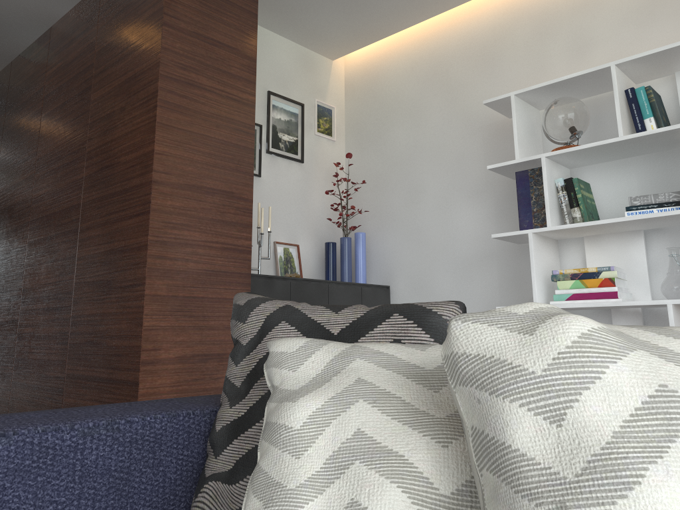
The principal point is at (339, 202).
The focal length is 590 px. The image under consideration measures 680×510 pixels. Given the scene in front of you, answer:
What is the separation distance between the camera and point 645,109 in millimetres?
2625

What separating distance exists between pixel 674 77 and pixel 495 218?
1108 millimetres

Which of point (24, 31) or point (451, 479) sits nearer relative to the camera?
point (451, 479)

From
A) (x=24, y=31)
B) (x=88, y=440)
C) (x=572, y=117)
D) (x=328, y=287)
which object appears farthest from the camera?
(x=24, y=31)

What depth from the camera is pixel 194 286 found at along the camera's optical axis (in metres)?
2.61

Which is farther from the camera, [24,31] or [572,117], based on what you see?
[24,31]

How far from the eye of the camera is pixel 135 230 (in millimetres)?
2565

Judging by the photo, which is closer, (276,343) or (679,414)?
(679,414)

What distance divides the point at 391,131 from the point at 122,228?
6.33 ft

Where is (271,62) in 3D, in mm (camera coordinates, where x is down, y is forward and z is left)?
(-908, 3790, 440)

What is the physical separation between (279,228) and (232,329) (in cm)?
262

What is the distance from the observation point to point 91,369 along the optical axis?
8.68ft

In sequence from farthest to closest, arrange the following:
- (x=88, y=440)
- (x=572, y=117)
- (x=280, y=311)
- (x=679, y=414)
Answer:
(x=572, y=117), (x=280, y=311), (x=88, y=440), (x=679, y=414)

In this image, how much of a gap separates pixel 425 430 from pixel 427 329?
0.28m

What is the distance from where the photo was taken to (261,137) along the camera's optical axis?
3.61 metres

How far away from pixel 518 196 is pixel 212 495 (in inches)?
96.0

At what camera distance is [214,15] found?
2936 mm

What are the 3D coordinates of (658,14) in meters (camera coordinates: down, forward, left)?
(-0.92, 2.86, -1.55)

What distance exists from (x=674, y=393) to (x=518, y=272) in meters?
2.75

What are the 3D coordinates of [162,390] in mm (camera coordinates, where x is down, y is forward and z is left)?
(776, 2420, 733)

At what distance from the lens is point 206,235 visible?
2.69 m

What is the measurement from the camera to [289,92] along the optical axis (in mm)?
3863

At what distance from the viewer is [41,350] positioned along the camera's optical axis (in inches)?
120
